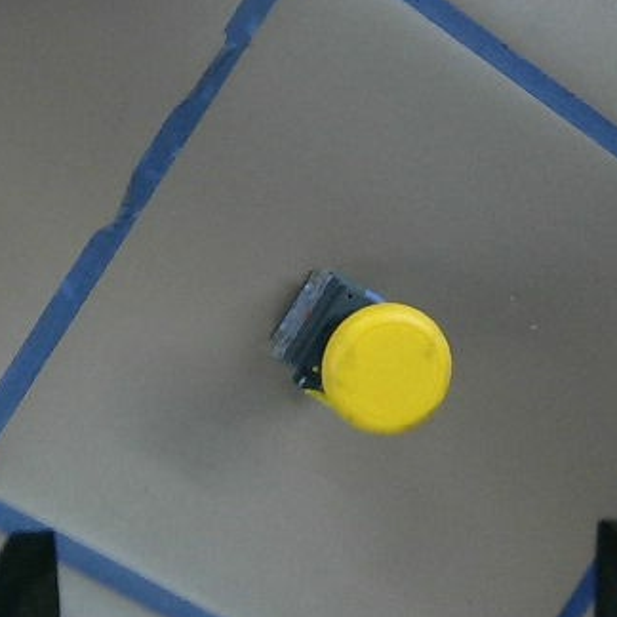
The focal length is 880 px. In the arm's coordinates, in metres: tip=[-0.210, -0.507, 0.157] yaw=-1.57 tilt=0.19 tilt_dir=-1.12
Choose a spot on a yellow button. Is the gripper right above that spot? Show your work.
Yellow button: pixel (389, 364)
Going straight down, the gripper lands at: (215, 383)
Gap right in the image ≈ 0.044 m
Gap up in the image ≈ 0.016 m
Image right, in the arm's axes = (cos(yaw), sin(yaw)) = (cos(-1.57), sin(-1.57)) = (0.001, -1.000)
Image up, in the arm's axes = (-sin(yaw), cos(yaw)) = (1.000, 0.001)
Move = gap right × image right + gap up × image up = 0.044 × (0.001, -1.000) + 0.016 × (1.000, 0.001) = (0.016, -0.044) m
Target = tip + move = (-0.210, -0.507) + (0.016, -0.044) = (-0.194, -0.551) m
Distance to move = √(0.016² + (-0.044)²) = 0.047 m
Lined up (within 0.02 m)? 0.047 ≥ 0.02, so no
